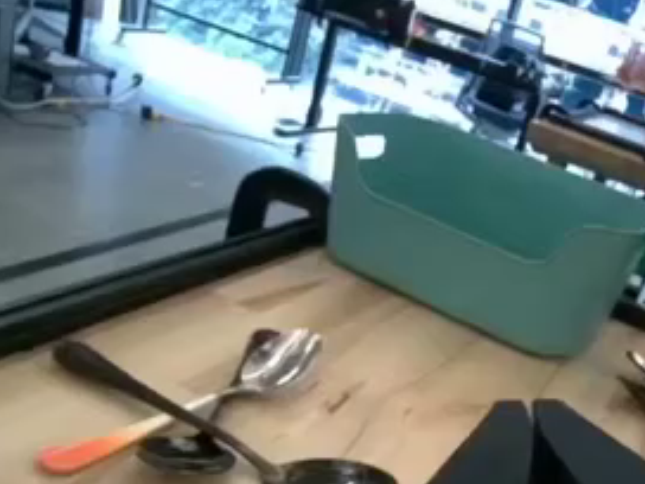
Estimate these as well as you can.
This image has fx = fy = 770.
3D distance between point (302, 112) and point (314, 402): 453 centimeters
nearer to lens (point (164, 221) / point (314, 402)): point (314, 402)
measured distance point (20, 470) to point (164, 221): 275 centimeters
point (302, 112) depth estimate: 489 centimeters
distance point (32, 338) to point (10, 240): 229 centimeters
